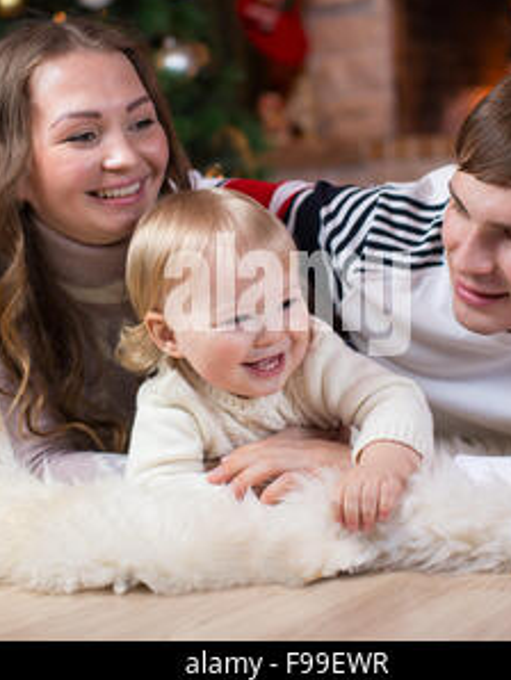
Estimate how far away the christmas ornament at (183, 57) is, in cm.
241.4
